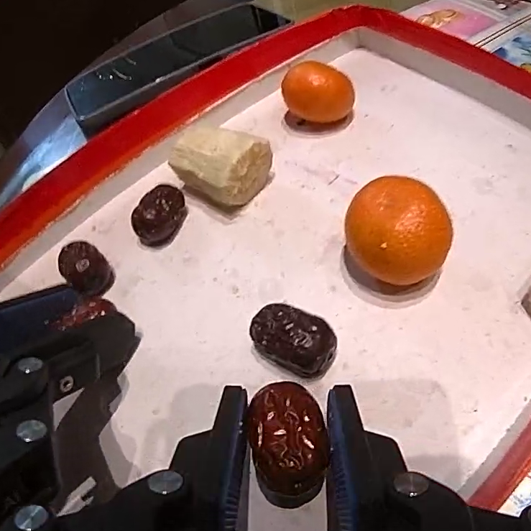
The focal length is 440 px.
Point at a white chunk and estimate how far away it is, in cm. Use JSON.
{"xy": [223, 164], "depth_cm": 16.2}
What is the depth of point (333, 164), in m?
0.189
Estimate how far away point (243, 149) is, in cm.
16.1
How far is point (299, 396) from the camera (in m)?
0.117
